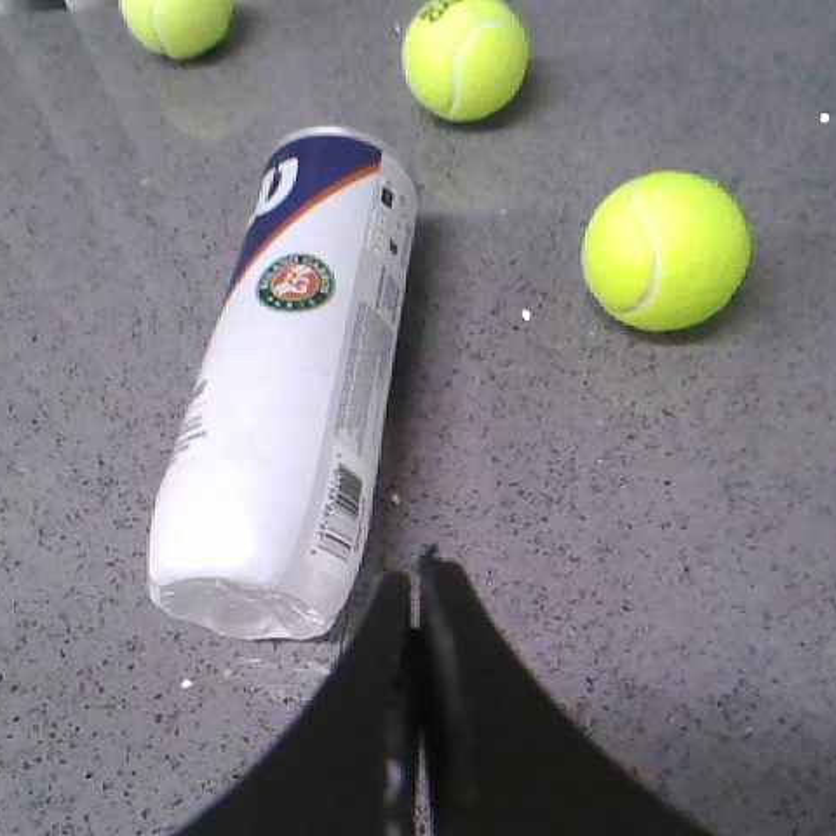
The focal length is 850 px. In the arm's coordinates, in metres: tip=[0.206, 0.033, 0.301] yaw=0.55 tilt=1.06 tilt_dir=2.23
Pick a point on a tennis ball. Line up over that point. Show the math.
Tennis ball: pixel (667, 239)
Where the gripper would land: below the picture
Gap right in the picture: about 0.078 m
Gap up in the picture: about 0.204 m
Picture right, in the arm's axes = (cos(yaw), sin(yaw)) = (cos(0.55), sin(0.55)) = (0.853, 0.523)
Picture up, in the arm's axes = (-sin(yaw), cos(yaw)) = (-0.523, 0.853)
Move = gap right * picture right + gap up * picture up = 0.078 * (0.853, 0.523) + 0.204 * (-0.523, 0.853) = (-0.040, 0.215) m
Goal = tip + move = (0.206, 0.033) + (-0.040, 0.215) = (0.166, 0.248) m
Distance to move = sqrt((-0.040)^2 + 0.215^2) = 0.219 m
Lined up before the move (within 0.02 m)? 0.219 >= 0.02, so no
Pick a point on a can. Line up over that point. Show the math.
Can: pixel (262, 512)
Where the gripper would land: below the picture
Gap right in the picture: about -0.067 m
Gap up in the picture: about 0.089 m
Picture right, in the arm's axes = (cos(yaw), sin(yaw)) = (cos(0.55), sin(0.55)) = (0.853, 0.523)
Picture up, in the arm's axes = (-sin(yaw), cos(yaw)) = (-0.523, 0.853)
Move = gap right * picture right + gap up * picture up = -0.067 * (0.853, 0.523) + 0.089 * (-0.523, 0.853) = (-0.104, 0.041) m
Goal = tip + move = (0.206, 0.033) + (-0.104, 0.041) = (0.102, 0.074) m
Distance to move = sqrt((-0.104)^2 + 0.041^2) = 0.112 m
Lined up before the move (within 0.02 m)? 0.112 >= 0.02, so no
